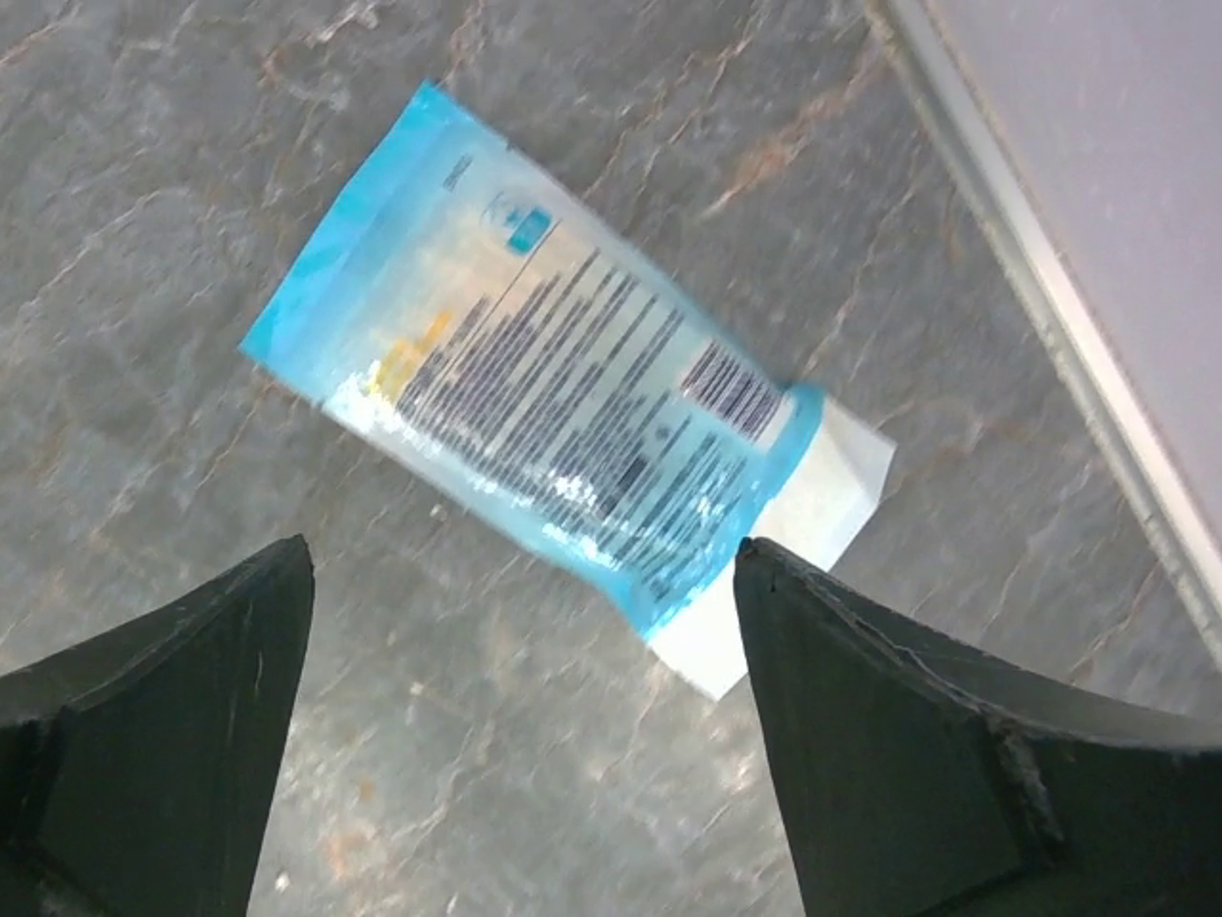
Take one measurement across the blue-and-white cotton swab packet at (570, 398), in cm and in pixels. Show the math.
Actual span ≈ 8.7 cm
Edges: (481, 516), (665, 275)
Apparent span = √((665 - 481)² + (516 - 275)²) = 303 px
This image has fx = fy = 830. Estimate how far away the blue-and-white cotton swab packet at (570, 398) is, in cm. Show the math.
Depth = focal length · actual span / apparent span = 830 · 8.7 / 303 = 23.8 cm
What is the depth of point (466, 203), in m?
0.23
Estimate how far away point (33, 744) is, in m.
0.07
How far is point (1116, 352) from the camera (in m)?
0.24
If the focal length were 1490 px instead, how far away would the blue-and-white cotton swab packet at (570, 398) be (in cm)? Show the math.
Depth = focal length · actual span / apparent span = 1490 · 8.7 / 303 = 42.8 cm
